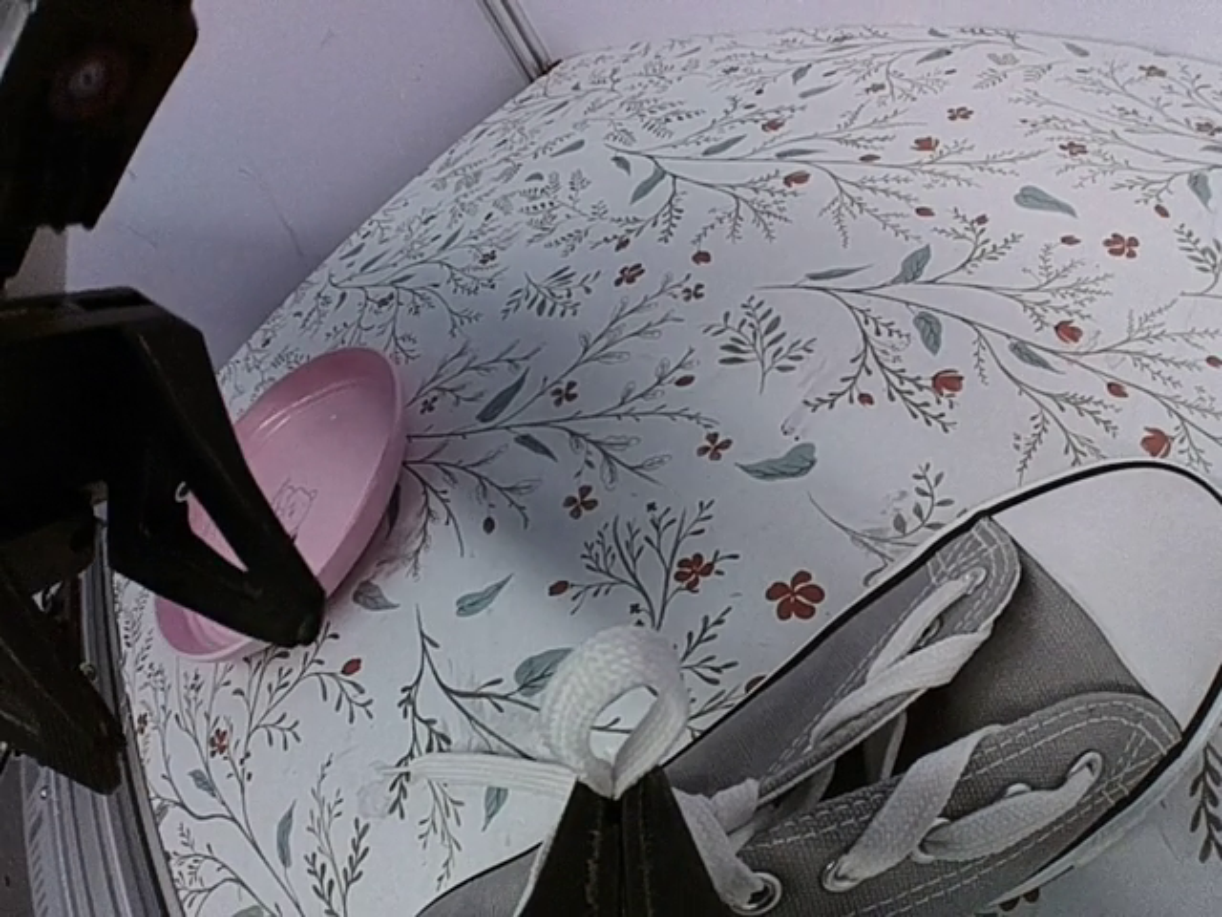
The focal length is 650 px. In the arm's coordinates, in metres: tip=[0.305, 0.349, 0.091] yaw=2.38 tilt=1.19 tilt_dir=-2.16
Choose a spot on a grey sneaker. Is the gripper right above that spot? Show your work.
Grey sneaker: at (995, 715)
Going straight down, the gripper lands at: (751, 835)
Gap right in the image: about 0.062 m
Gap up in the image: about 0.006 m
Image right, in the arm's axes = (cos(yaw), sin(yaw)) = (cos(2.38), sin(2.38)) = (-0.724, 0.690)
Image up, in the arm's axes = (-sin(yaw), cos(yaw)) = (-0.690, -0.724)
Move = gap right * image right + gap up * image up = 0.062 * (-0.724, 0.690) + 0.006 * (-0.690, -0.724) = (-0.049, 0.038) m
New position = tip + move = (0.305, 0.349) + (-0.049, 0.038) = (0.256, 0.387) m
Distance to move = sqrt((-0.049)^2 + 0.038^2) = 0.062 m
Lined up (within 0.02 m)? 0.062 >= 0.02, so no
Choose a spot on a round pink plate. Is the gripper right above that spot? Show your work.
Round pink plate: at (325, 440)
Going straight down, the gripper lands at: (751, 835)
Gap right in the image: about -0.211 m
Gap up in the image: about 0.216 m
Image right, in the arm's axes = (cos(yaw), sin(yaw)) = (cos(2.38), sin(2.38)) = (-0.724, 0.690)
Image up, in the arm's axes = (-sin(yaw), cos(yaw)) = (-0.690, -0.724)
Move = gap right * image right + gap up * image up = -0.211 * (-0.724, 0.690) + 0.216 * (-0.690, -0.724) = (0.004, -0.302) m
New position = tip + move = (0.305, 0.349) + (0.004, -0.302) = (0.309, 0.047) m
Distance to move = sqrt(0.004^2 + (-0.302)^2) = 0.302 m
Lined up (within 0.02 m)? 0.302 >= 0.02, so no
